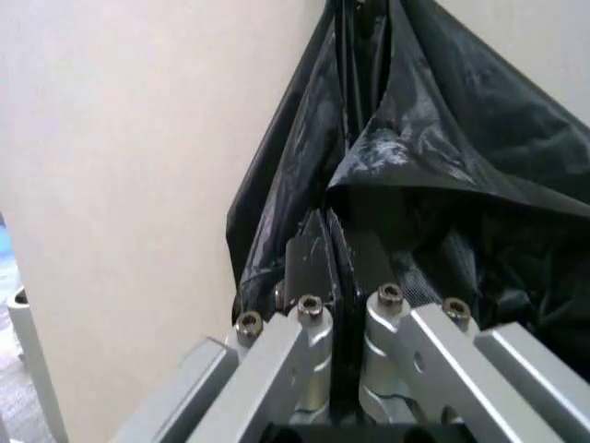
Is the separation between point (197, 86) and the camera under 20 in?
yes
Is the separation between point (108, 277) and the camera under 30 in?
yes
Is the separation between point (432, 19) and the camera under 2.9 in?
no
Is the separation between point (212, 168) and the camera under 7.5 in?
no
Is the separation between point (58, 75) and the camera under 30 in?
yes
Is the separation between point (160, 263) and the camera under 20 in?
yes
